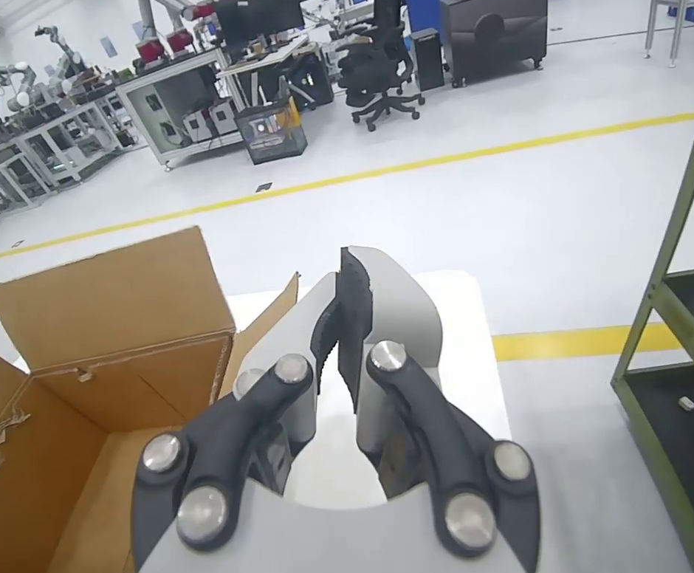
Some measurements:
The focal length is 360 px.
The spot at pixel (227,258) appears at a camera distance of 2.0 meters.
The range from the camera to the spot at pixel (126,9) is 5.4 meters.
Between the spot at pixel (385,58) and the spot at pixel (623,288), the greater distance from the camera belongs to the spot at pixel (385,58).
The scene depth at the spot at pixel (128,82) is 3.1 meters.
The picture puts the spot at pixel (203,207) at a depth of 2.7 meters.
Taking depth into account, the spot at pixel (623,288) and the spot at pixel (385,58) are 2.4 meters apart.
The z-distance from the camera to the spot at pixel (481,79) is 3.3 meters.
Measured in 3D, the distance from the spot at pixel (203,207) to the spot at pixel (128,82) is 1.6 meters.
